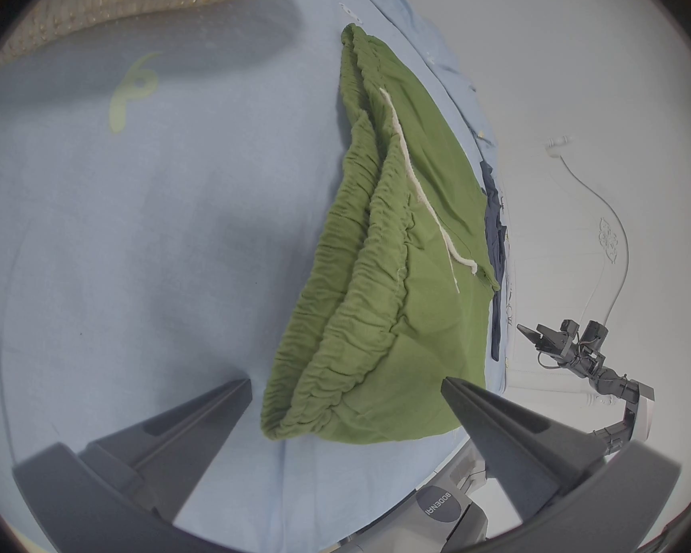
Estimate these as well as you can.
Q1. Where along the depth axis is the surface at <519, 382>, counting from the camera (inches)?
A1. Close to 26.4 inches.

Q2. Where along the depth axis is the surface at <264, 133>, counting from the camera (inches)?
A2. Close to 3.7 inches.

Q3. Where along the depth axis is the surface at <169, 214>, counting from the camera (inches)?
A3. Close to 2.6 inches.

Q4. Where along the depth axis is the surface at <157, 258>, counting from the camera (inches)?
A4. Close to 2.4 inches.

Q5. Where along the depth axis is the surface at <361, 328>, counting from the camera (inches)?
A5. Close to 3.1 inches.

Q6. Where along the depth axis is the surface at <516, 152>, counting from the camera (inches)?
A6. Close to 37.4 inches.

